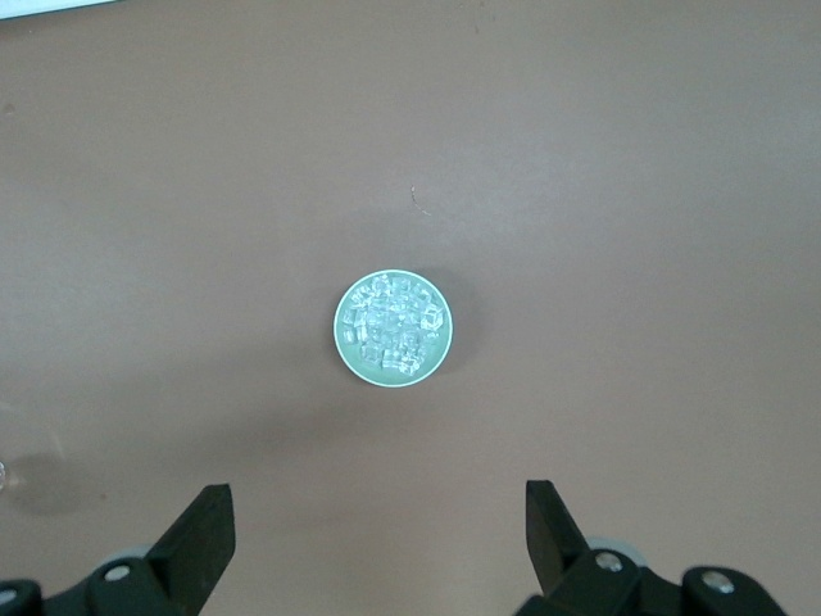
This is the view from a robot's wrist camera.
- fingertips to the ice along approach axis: 0.423m
